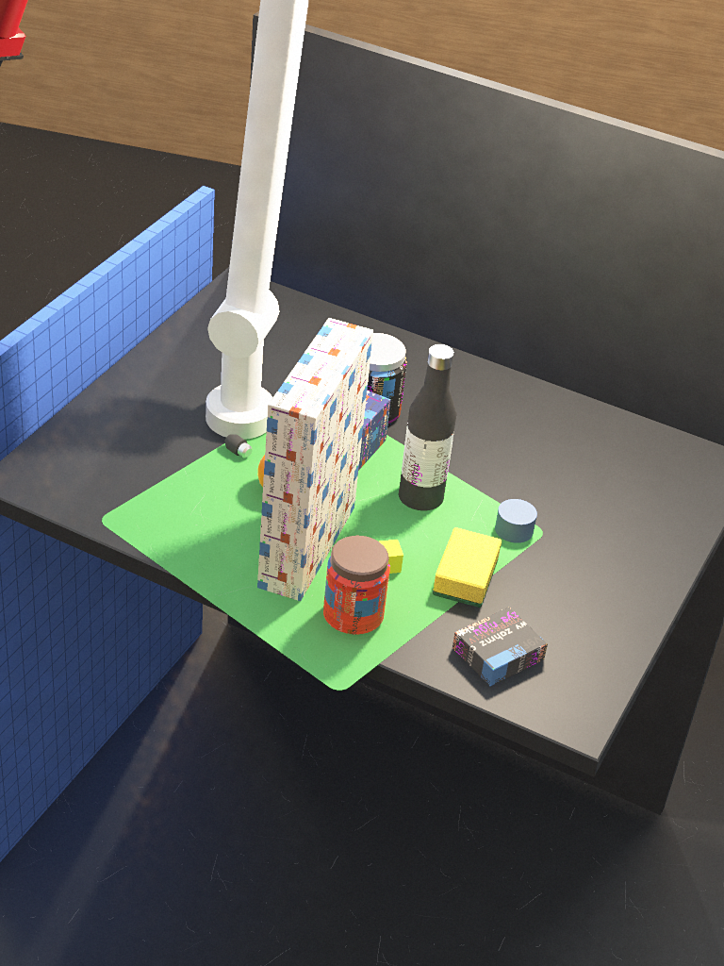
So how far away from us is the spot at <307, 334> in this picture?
7.7 ft

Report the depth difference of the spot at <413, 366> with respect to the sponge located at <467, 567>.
1.2 ft

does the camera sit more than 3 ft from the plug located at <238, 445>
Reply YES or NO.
YES

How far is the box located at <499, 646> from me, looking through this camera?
6.1 ft

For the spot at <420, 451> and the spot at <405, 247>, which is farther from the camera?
the spot at <405, 247>

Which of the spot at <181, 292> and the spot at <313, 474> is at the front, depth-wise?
the spot at <313, 474>

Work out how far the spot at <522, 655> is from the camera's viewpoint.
6.1 ft

